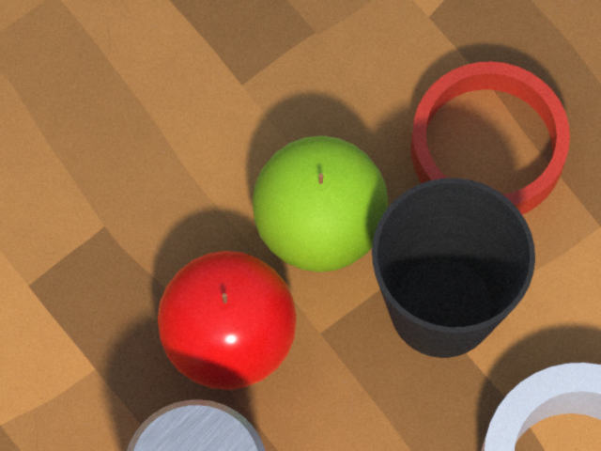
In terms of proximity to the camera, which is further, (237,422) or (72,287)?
(72,287)

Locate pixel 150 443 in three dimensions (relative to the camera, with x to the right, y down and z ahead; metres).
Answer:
(-0.077, 0.111, 1.104)

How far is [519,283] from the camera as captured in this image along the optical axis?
116.7 cm

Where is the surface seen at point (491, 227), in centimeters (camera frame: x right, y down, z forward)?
(10.6, 0.1, 119.5)

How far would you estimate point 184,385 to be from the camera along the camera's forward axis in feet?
4.029

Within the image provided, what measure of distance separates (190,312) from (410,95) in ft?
0.694

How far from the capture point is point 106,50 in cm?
129.7

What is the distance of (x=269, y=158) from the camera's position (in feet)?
4.180

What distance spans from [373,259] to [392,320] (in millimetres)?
69

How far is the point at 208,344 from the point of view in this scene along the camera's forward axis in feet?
3.834

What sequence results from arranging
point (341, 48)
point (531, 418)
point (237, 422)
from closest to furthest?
point (237, 422)
point (531, 418)
point (341, 48)

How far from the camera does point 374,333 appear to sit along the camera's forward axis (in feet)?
4.063

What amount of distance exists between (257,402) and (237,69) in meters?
0.206

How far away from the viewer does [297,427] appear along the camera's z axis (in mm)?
1220

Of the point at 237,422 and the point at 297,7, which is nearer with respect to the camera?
the point at 237,422

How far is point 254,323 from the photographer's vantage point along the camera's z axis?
3.838 feet

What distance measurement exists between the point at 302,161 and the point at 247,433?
173 mm
